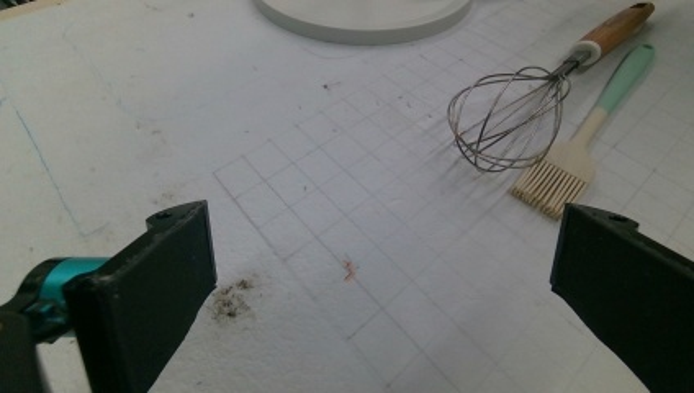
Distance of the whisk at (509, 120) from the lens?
0.230 metres

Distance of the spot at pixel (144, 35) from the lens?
0.285 metres

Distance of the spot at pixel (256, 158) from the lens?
0.209 metres

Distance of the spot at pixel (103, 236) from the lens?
0.178 metres

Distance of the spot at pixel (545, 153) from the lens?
0.203 metres

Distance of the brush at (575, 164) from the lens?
0.201 metres

